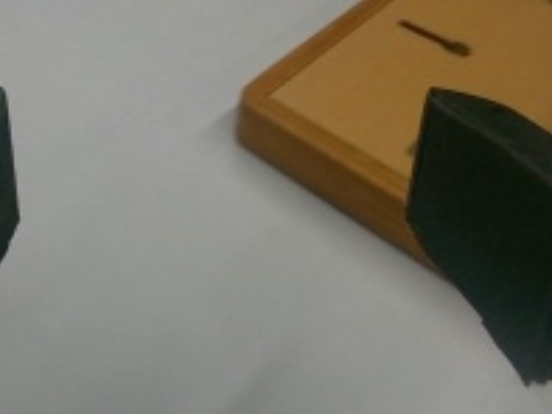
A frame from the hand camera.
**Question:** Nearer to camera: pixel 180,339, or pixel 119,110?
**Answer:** Pixel 180,339

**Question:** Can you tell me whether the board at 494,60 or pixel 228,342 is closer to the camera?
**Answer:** Pixel 228,342

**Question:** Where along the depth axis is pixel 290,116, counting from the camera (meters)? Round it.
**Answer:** Approximately 0.21 m

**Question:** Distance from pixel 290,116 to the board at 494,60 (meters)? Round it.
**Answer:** Approximately 0.09 m

